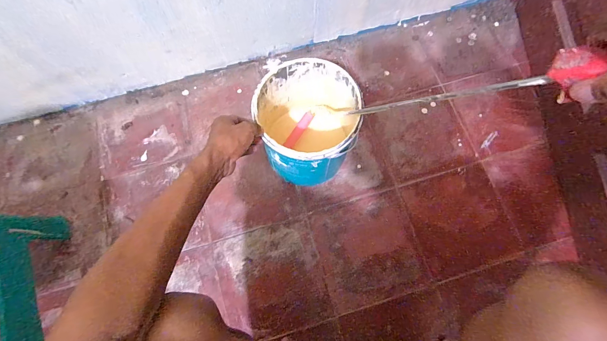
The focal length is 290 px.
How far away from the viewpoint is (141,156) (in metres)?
0.663

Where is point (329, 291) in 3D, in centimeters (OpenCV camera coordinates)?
(5.1, 23.6, 56.9)

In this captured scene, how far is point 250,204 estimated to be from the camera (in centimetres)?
62.0

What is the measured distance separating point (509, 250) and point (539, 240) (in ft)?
0.218

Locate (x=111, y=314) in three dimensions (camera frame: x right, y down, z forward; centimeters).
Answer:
(-13.6, 10.2, 20.6)

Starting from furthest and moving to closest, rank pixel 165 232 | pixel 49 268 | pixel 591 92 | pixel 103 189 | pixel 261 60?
pixel 261 60, pixel 103 189, pixel 49 268, pixel 165 232, pixel 591 92

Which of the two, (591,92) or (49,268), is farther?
(49,268)

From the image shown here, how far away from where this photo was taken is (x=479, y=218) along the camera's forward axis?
2.046 ft

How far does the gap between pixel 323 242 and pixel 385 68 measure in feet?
1.501

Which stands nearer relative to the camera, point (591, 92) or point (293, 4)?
point (591, 92)

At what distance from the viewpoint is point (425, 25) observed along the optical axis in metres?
0.778

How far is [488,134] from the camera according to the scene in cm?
67.2

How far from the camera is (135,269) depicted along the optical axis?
23.1cm

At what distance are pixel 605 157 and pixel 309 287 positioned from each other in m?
0.594

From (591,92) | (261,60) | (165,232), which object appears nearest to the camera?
(591,92)

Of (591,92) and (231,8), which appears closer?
(591,92)

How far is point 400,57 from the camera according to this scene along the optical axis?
74.6 centimetres

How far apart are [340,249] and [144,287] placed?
0.420 m

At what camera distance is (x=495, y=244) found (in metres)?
0.606

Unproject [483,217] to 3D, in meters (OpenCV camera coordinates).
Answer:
(0.385, 0.100, 0.623)

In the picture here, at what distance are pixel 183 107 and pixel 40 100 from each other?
1.056 ft

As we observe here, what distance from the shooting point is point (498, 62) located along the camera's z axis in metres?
0.724

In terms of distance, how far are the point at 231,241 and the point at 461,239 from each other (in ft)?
1.569
